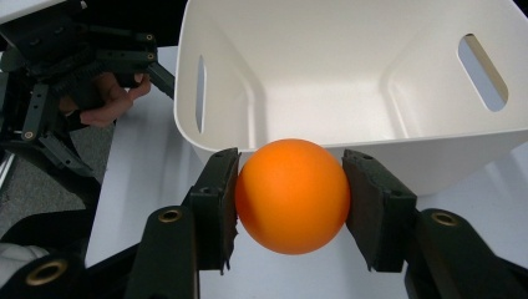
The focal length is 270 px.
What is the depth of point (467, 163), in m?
0.21
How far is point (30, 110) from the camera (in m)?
0.21
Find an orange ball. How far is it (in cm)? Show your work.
Position in the image: (292, 191)
Edge pixels: (292, 140), (292, 253)
Size in the image = 253 − 140 = 113 px
True size ≈ 3.6 cm
Depth = focal length × true size ÷ size in the image = 270 × 3.6 ÷ 113 = 8.6 cm
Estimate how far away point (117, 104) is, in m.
0.29
